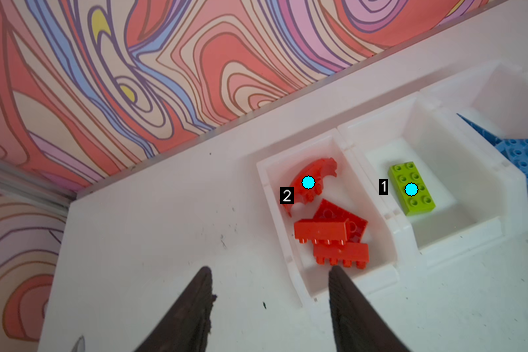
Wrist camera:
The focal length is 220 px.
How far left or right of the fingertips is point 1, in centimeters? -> 18.8 cm to the right.
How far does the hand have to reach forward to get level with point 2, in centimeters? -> 19.4 cm.
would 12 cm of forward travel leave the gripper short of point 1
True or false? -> True.
